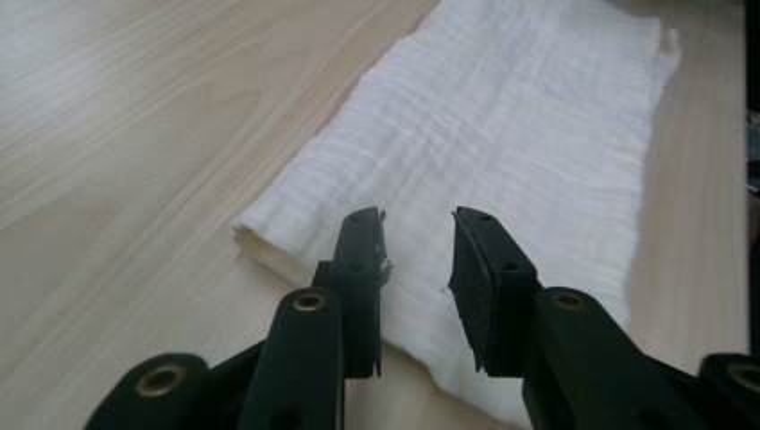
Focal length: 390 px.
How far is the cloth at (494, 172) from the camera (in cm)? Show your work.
Actual size ≈ 14.8 cm
Edge pixels: (373, 66), (622, 285)
Apparent size = √((622 - 373)² + (285 - 66)²) = 332 px
Depth = focal length × actual size / apparent size = 390 × 14.8 / 332 = 17.4 cm
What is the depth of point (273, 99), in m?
0.185
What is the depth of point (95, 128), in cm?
16.0
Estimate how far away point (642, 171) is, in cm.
19.9
